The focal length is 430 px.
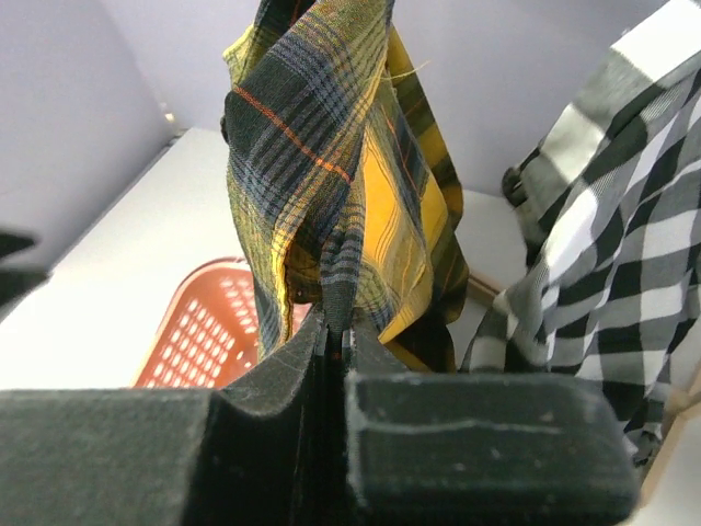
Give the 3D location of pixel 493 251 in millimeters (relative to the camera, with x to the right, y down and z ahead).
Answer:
(227, -14, 725)

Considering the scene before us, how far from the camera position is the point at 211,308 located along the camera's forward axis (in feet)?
1.906

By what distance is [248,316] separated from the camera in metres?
0.631

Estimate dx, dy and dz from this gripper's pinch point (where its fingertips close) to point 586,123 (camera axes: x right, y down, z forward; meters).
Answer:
(0.141, -0.099, 0.108)

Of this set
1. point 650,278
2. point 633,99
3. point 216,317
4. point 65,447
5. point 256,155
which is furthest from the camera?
point 216,317

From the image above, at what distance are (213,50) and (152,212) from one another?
335 mm

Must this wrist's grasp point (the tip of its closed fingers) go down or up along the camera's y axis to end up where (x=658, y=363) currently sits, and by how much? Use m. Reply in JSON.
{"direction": "down", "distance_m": 0.087}

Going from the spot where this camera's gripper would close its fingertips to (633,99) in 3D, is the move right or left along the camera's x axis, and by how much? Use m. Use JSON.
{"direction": "right", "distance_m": 0.160}

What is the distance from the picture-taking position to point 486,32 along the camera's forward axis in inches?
22.83

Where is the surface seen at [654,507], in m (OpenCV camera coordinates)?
(0.343, 0.288, 0.495)

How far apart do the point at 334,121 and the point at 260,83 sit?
23 millimetres

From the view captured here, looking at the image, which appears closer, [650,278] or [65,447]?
[65,447]

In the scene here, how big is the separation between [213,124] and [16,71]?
36.0cm

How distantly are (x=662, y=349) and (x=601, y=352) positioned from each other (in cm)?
5.4

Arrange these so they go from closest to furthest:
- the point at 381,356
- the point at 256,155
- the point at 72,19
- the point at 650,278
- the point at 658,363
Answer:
the point at 381,356 < the point at 256,155 < the point at 650,278 < the point at 658,363 < the point at 72,19

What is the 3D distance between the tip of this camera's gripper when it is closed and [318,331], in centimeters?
3.9

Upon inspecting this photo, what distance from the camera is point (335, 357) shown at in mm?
97

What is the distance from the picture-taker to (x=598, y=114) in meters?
0.254

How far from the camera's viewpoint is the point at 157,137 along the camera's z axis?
3.305 feet

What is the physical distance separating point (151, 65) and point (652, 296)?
3.214 ft

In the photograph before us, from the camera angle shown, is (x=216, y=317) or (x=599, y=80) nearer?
(x=599, y=80)

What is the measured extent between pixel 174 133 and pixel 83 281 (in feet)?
1.441

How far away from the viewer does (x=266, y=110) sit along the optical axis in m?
0.118

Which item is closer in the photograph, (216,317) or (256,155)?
(256,155)

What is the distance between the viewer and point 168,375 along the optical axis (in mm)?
521

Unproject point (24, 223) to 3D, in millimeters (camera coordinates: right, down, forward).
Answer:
(-618, -68, 788)

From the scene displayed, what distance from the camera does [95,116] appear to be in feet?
2.802
